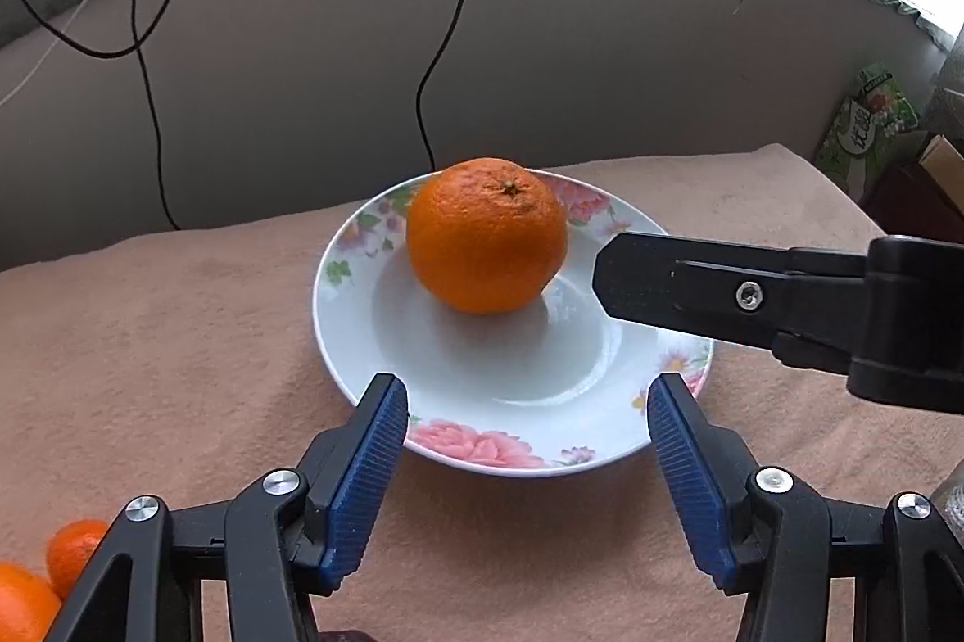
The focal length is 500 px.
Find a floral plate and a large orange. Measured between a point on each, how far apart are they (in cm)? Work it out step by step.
Floral plate: at (540, 390), depth ≈ 21.3 cm
Large orange: at (486, 228), depth ≈ 20.8 cm
Gap across the image ≈ 7.3 cm
Depth gap = 21.3 - 20.8 = 0.5 cm
Straight-line distance = sqrt(gap across the image^2 + depth gap^2) = sqrt(7.3^2 + 0.5^2) = 7.3 cm
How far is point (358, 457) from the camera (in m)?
0.09
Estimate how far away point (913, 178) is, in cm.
63.8
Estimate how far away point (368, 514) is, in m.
0.08
